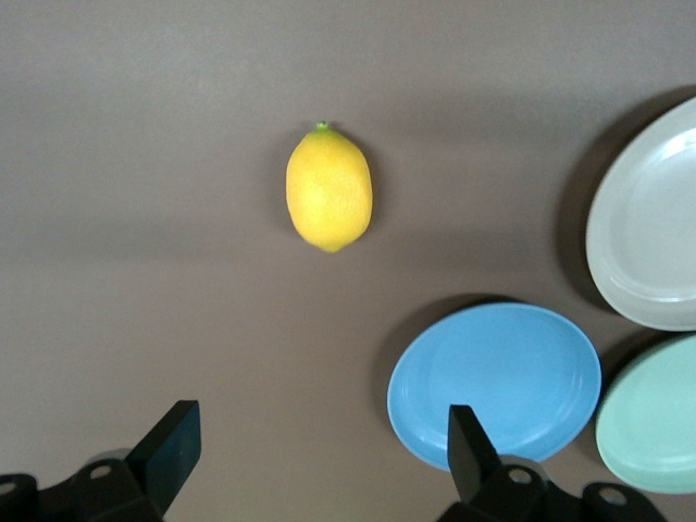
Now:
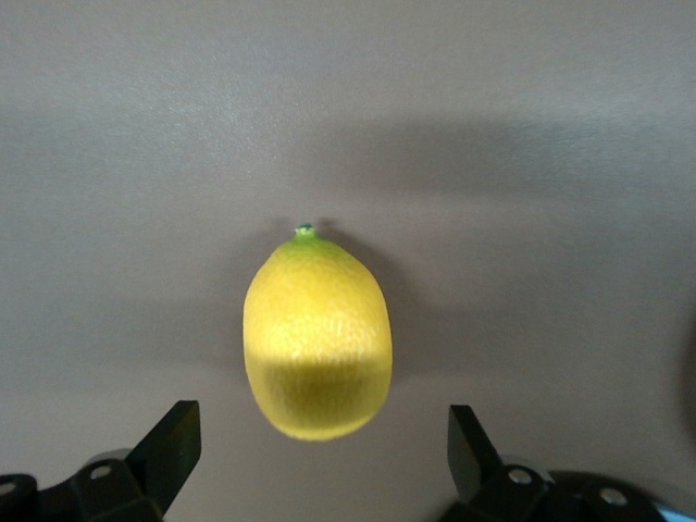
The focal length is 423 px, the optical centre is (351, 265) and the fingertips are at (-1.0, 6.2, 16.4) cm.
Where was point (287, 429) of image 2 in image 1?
[312, 239]
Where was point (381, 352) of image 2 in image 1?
[365, 190]
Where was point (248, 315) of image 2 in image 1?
[290, 171]
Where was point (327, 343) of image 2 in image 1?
[335, 183]
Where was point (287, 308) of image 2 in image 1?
[313, 163]
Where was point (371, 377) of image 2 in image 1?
[360, 204]
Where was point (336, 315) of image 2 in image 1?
[340, 167]
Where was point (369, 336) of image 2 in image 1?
[358, 181]
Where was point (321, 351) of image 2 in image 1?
[332, 188]
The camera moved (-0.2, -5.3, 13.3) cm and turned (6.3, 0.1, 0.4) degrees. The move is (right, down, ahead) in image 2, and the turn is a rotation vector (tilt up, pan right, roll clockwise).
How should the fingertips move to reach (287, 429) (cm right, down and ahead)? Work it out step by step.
Match in image 1: (312, 239)
Lens distortion: small
Without the rotation = (312, 239) rotated by (-6.3, -0.1, -0.4) degrees = (311, 286)
Shift in y = 286 - 429 = -143 px
Pixels from centre = 286 - 265 = 21 px
Depth = (focal length * move down - pixels from centre * move ahead) / shift = (423 * (-5.3) - 21 * 13.3) / (-143) = (-2241.9 - 279.3) / (-143) = -2521.2 / (-143) = 17.6 cm
Right of the camera = (x - centre x) * depth / focal length = (287 - 351) * 17.6 / 423 = -2.7 cm
Down from the camera = (y - centre y) * depth / focal length = (429 - 265) * 17.6 / 423 = 6.8 cm
From the fingertips = (right, down, depth) - fingertips = (-2.7, 6.8, 17.6) - (-1.0, 6.2, 16.4) = (-1.7, 0.6, 1.2) cm
Between the fingers? maybe
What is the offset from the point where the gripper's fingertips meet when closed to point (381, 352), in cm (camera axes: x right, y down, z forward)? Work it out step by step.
Match in image 1: (365, 190)
Lens distortion: small
Without the rotation = (365, 190) rotated by (-6.3, -0.1, -0.4) degrees = (364, 237)
Shift in y = 237 - 352 = -115 px
Pixels from centre = 237 - 265 = -28 px
Depth = (focal length * move down - pixels from centre * move ahead) / shift = (423 * (-5.3) - (-28) * 13.3) / (-115) = (-2241.9 - (-372.4)) / (-115) = -1869.5 / (-115) = 16.3 cm
Right of the camera = (x - centre x) * depth / focal length = (381 - 351) * 16.3 / 423 = 1.2 cm
Down from the camera = (y - centre y) * depth / focal length = (352 - 265) * 16.3 / 423 = 3.4 cm
From the fingertips = (right, down, depth) - fingertips = (1.2, 3.4, 16.3) - (-1.0, 6.2, 16.4) = (2.2, -2.8, -0.1) cm
Between the fingers? no
